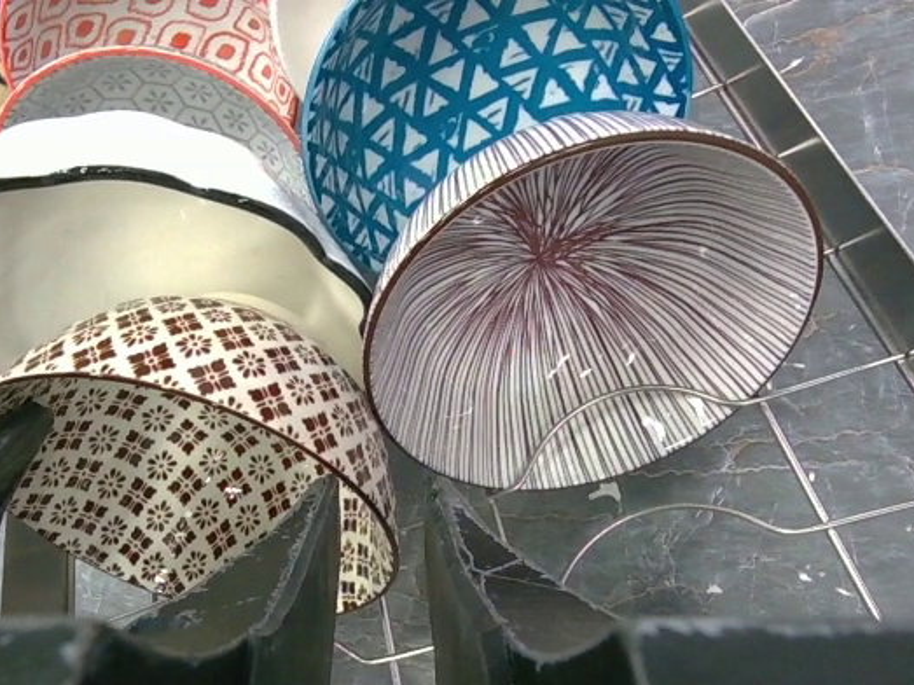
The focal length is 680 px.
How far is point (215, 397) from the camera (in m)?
0.14
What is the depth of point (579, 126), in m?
0.14
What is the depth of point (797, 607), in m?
0.21
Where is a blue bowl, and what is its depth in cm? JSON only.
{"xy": [418, 83], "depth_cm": 23.6}
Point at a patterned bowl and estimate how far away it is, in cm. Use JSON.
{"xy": [602, 254], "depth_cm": 20.3}
